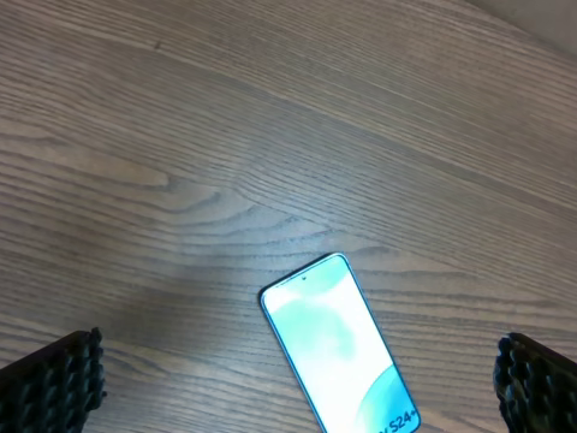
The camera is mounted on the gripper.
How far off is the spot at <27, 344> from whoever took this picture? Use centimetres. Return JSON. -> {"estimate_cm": 25.5}
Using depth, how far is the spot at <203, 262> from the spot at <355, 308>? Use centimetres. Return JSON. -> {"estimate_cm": 12.2}
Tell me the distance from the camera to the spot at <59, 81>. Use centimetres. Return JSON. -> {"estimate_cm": 27.6}
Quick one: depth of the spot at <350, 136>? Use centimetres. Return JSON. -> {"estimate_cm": 32.9}
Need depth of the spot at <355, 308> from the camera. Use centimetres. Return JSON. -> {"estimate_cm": 30.4}
